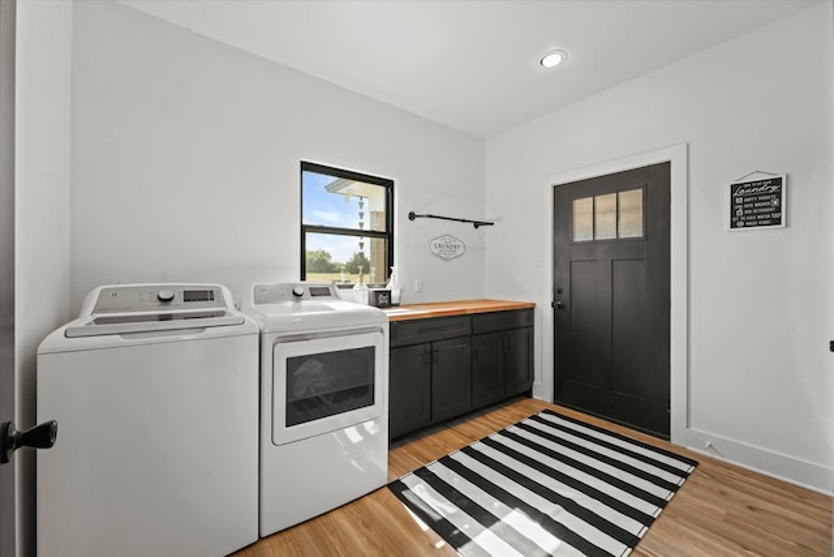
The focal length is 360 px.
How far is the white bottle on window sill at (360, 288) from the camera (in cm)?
271.1
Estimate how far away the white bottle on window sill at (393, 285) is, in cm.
297.6
